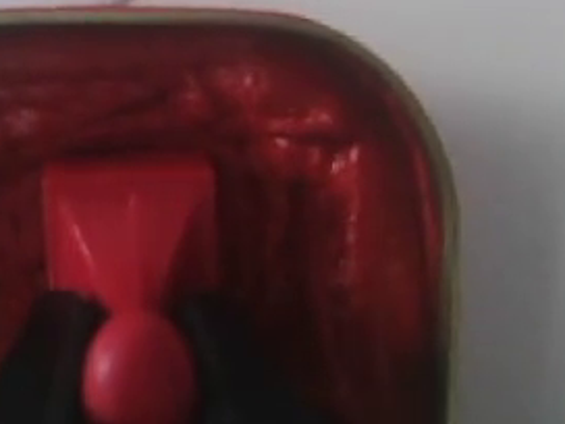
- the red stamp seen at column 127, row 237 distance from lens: 111 mm
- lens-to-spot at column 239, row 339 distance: 105 mm
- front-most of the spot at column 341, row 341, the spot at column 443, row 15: the spot at column 341, row 341
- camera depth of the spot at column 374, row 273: 130 mm
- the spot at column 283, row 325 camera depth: 130 mm
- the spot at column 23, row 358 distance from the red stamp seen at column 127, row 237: 18 mm
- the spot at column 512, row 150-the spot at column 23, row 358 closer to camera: the spot at column 23, row 358
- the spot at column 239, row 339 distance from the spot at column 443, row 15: 80 mm
